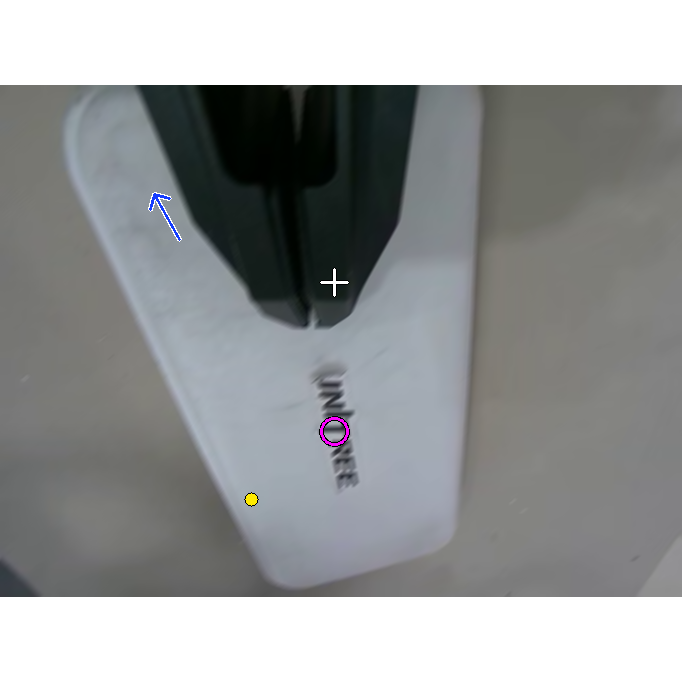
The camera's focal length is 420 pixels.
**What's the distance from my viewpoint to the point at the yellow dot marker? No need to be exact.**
0.14 meters

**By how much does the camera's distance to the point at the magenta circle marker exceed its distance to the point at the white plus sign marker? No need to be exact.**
0.05 meters

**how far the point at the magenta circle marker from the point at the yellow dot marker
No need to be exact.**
0.04 meters

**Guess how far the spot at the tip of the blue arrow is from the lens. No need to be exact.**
0.08 meters

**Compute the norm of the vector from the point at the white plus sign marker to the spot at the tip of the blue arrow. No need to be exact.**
0.04 meters

